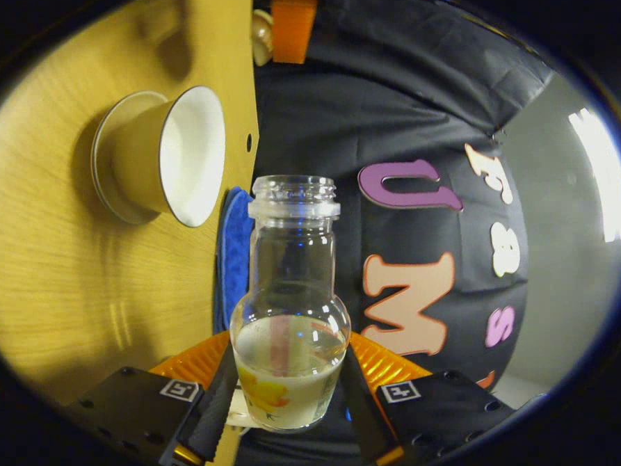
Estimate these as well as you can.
**Pixel (215, 232) and pixel (320, 163): which is further from the camera? Use a full sentence.**
Ranking pixel (215, 232) and pixel (320, 163) by depth, the farther comes out as pixel (320, 163).

**Work out how far pixel (149, 348) is from the camera's viewpoint. A rough figure will do. Use a full sentence.**
The range from the camera to pixel (149, 348) is 14 centimeters.

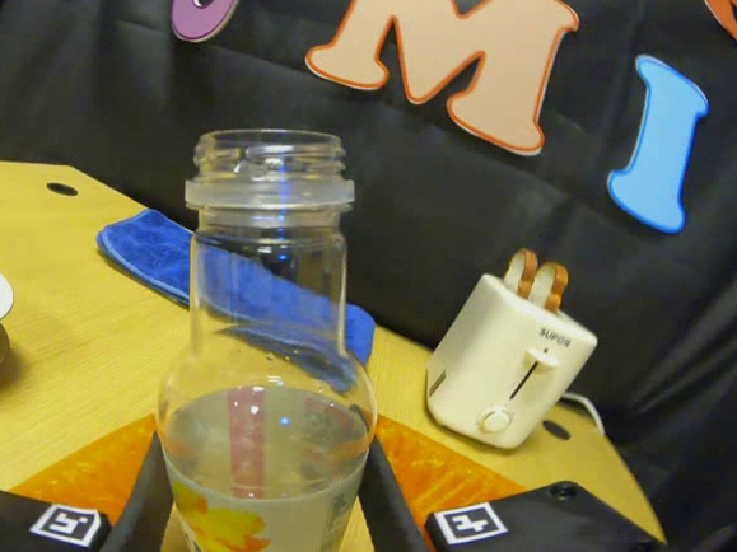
**Pixel (330, 185) and pixel (358, 282): which is further from the camera? Use a full sentence.**
Ranking pixel (330, 185) and pixel (358, 282) by depth, the farther comes out as pixel (358, 282).

**Work out how far pixel (89, 282) is from the camera's viewpoint. A rough figure will do. Use a full sentence.**
The range from the camera to pixel (89, 282) is 35 centimeters.

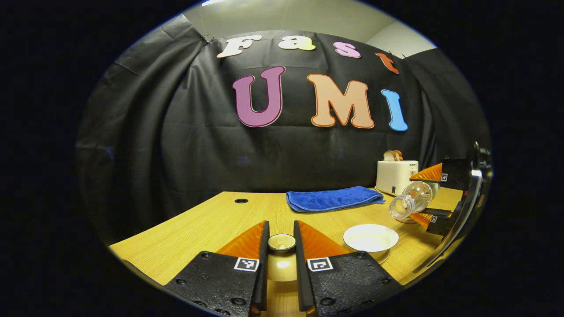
**Pixel (170, 101) and pixel (338, 64): which is further from the camera? Use a full sentence.**
Ranking pixel (170, 101) and pixel (338, 64) by depth, the farther comes out as pixel (338, 64).

**Work out how far pixel (356, 174) is from the camera's viewpoint. A rough figure will do. Use a full sentence.**
The range from the camera to pixel (356, 174) is 60 centimeters.

